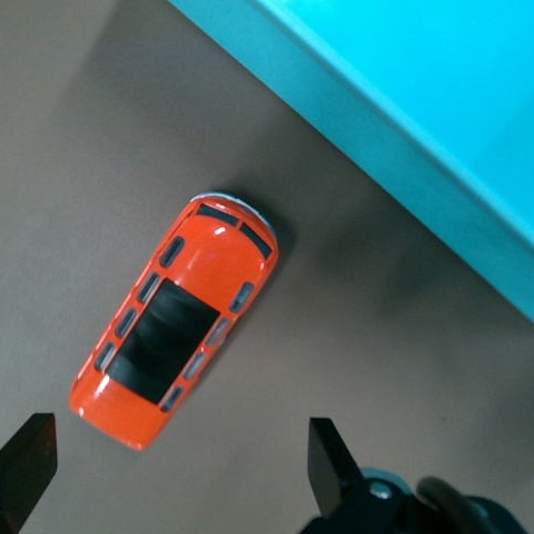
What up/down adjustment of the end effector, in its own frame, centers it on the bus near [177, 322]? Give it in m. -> The up/down move of the end effector in its own frame that lines it up with the bus near [177, 322] is 0.035 m up.
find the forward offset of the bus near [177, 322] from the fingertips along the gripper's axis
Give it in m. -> Around 0.021 m to go.
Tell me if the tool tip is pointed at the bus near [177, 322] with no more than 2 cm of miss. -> no
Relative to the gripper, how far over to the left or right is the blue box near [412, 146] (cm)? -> For the blue box near [412, 146]: 6.8 cm to the right.
